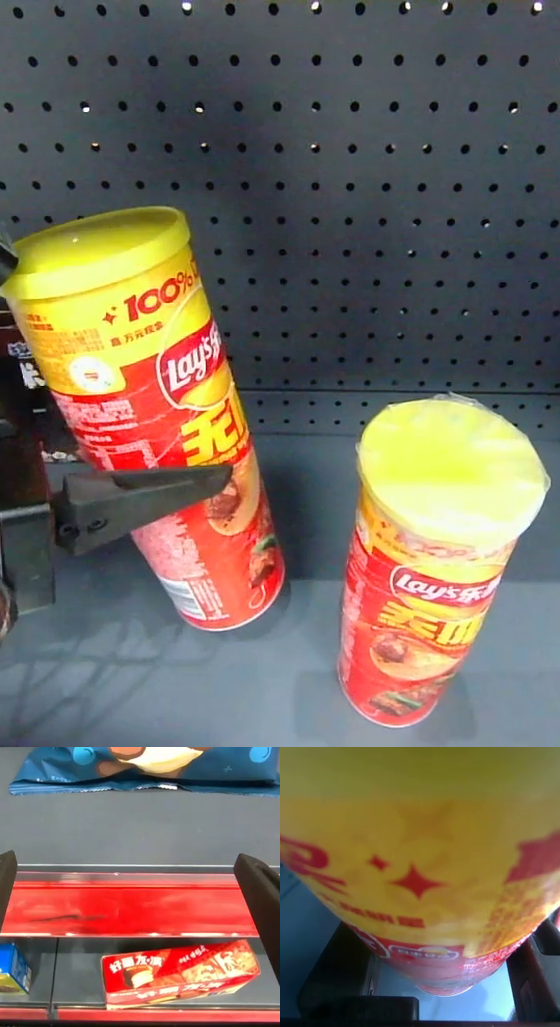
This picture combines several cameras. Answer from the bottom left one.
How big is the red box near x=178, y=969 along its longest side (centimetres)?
23.7 cm

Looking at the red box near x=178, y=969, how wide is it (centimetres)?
8.4 cm

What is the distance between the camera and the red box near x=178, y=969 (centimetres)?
42.7 cm

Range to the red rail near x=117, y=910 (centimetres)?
17.7 cm

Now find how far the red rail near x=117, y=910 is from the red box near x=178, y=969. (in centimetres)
29.9 cm

